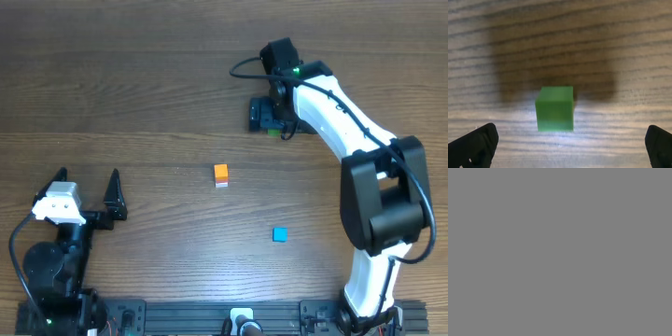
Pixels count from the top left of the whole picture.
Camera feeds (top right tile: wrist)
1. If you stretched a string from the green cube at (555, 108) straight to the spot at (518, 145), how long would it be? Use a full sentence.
Measured point to point, the green cube at (555, 108) and the spot at (518, 145) are 7.4 centimeters apart.
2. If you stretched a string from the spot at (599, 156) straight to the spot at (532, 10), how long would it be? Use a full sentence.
Measured point to point, the spot at (599, 156) and the spot at (532, 10) are 14.7 centimeters apart.
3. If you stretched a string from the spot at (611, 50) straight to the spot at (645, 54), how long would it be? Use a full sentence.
Measured point to point, the spot at (611, 50) and the spot at (645, 54) are 2.9 centimeters apart.
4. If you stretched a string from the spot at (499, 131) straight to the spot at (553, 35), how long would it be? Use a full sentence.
Measured point to point, the spot at (499, 131) and the spot at (553, 35) are 10.4 centimeters apart.
